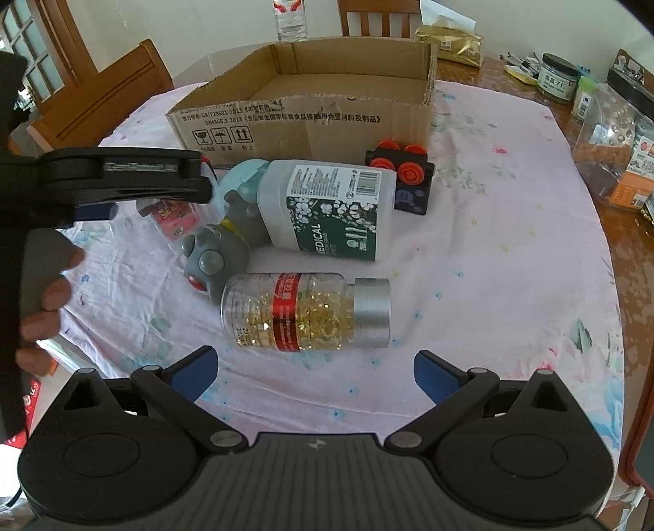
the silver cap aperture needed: 0.7 in
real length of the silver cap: 1.5 in
